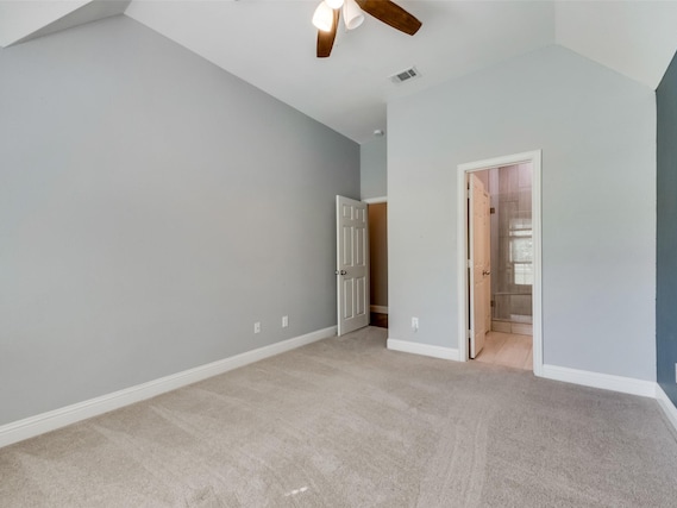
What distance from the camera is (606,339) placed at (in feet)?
7.78

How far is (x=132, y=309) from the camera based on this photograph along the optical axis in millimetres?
2446

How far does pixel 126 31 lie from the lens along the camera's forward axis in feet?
7.94

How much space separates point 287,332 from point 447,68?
133 inches

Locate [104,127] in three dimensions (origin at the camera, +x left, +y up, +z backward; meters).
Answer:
(1.73, 0.94, -2.31)

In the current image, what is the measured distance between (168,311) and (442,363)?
104 inches

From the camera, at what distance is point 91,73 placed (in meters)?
2.26

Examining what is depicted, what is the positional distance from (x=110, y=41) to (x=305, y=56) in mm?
1512

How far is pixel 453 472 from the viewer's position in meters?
1.51

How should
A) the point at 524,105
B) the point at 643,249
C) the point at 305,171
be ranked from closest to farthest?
1. the point at 643,249
2. the point at 524,105
3. the point at 305,171

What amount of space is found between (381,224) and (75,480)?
5.41m

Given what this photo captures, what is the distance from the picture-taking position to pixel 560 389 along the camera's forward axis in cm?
238

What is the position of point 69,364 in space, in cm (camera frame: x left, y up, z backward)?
(184, -76, -215)

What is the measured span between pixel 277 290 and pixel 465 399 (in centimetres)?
224

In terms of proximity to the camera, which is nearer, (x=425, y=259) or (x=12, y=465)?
(x=12, y=465)

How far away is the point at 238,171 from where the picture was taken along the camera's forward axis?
10.4ft

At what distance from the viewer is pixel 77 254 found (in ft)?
7.20

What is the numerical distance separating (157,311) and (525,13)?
3779 mm

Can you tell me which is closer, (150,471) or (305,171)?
(150,471)

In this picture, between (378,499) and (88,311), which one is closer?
(378,499)

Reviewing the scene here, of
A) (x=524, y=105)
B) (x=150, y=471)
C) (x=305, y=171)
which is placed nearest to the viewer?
(x=150, y=471)

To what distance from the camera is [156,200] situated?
2579 millimetres

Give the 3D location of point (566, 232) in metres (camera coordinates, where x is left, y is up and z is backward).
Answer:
(-2.01, 0.19, -2.53)
